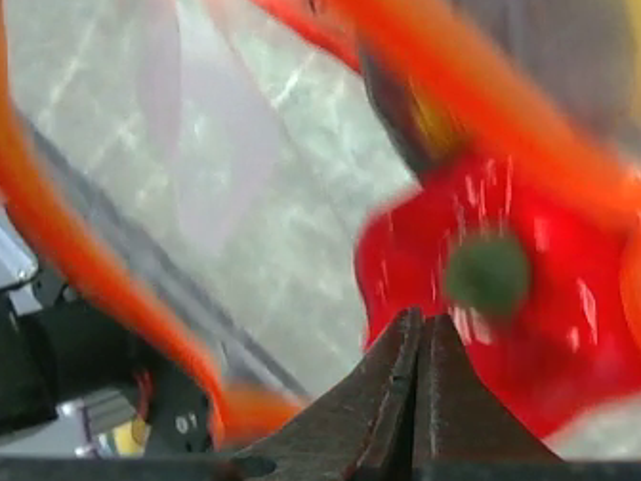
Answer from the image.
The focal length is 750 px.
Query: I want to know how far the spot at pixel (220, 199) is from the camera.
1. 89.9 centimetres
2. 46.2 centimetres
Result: 2.
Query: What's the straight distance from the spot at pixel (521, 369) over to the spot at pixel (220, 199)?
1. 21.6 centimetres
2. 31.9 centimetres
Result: 2.
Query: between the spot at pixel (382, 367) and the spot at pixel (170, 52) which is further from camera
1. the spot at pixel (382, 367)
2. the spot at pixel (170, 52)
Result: 2.
